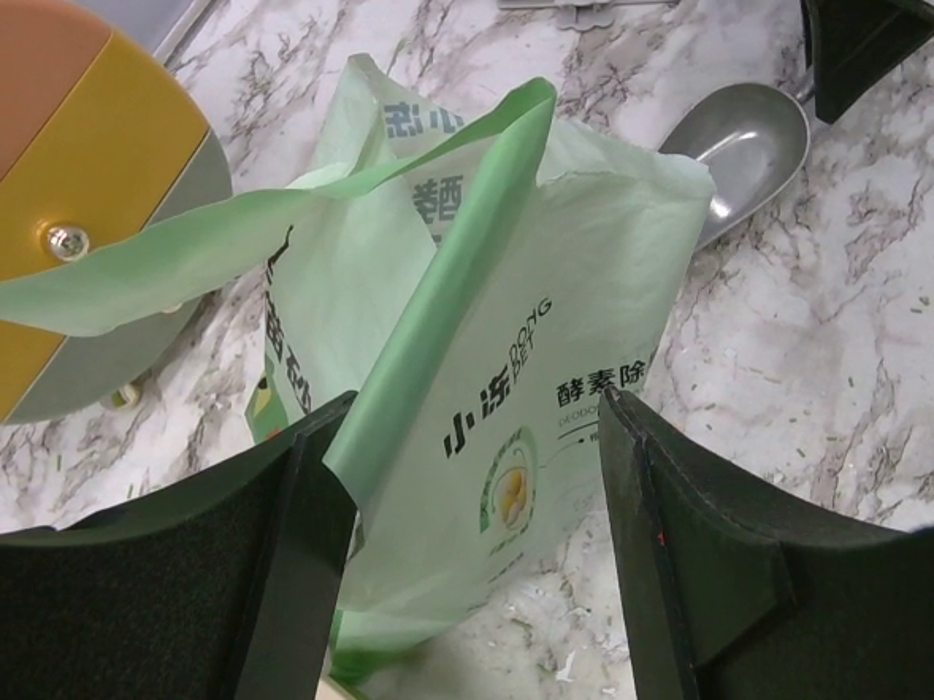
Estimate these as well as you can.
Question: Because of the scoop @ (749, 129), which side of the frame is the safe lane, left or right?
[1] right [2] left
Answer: 2

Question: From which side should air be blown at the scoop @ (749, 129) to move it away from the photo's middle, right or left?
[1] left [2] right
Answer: 1

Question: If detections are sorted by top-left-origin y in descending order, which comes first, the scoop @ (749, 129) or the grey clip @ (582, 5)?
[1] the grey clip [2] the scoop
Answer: 2

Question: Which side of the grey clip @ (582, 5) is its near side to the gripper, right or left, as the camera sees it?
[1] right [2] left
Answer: 2

